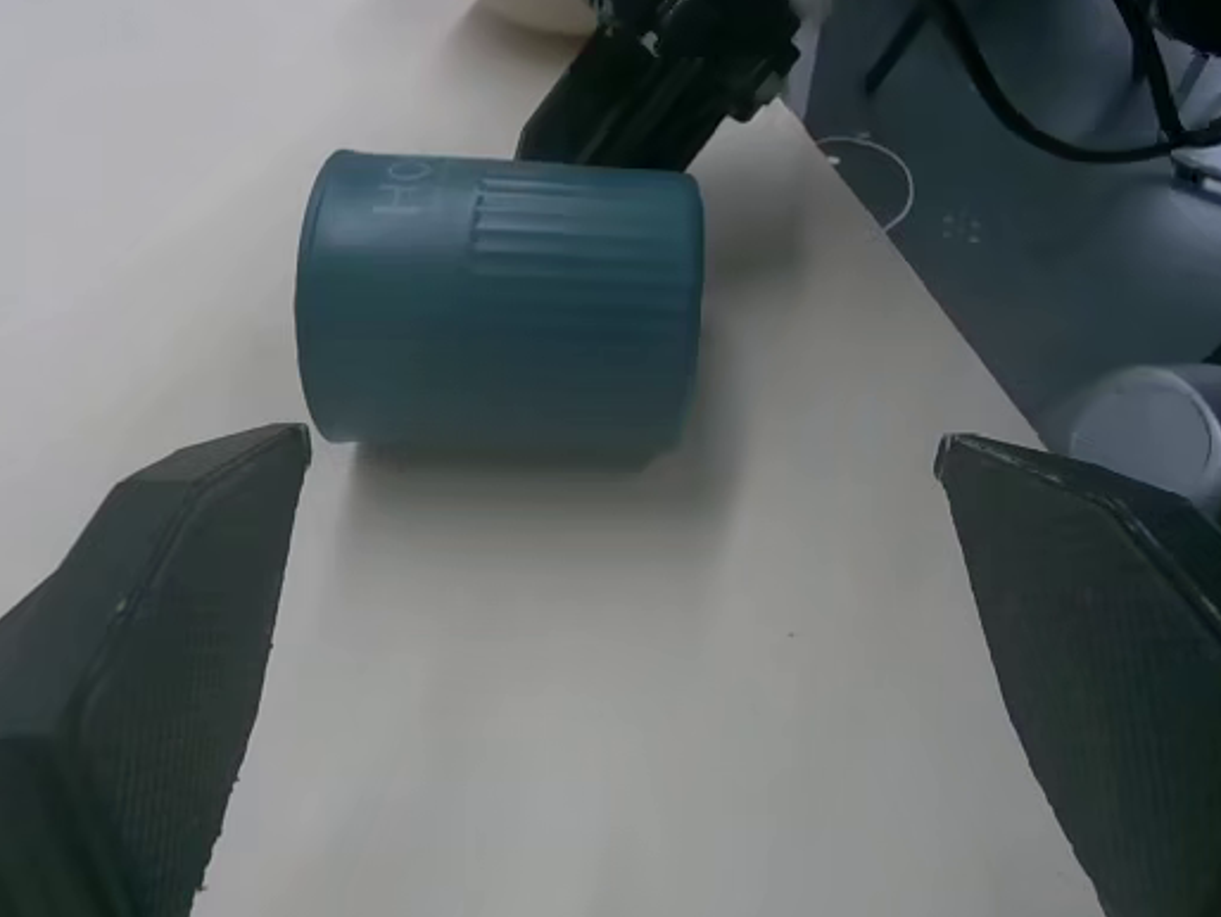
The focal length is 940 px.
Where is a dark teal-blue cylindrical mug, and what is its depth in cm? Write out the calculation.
Position in the image: (492, 302)
Edges: (297, 296), (700, 317)
Span in pixels = √((700 − 297)² + (317 − 296)²) = 404 px
Actual span ≈ 10.4 cm
Distance = focal length × actual span ÷ span in pixels = 940 × 10.4 ÷ 404 = 24.2 cm
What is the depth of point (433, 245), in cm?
24.1
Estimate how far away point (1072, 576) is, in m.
0.077
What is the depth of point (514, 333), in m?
0.242
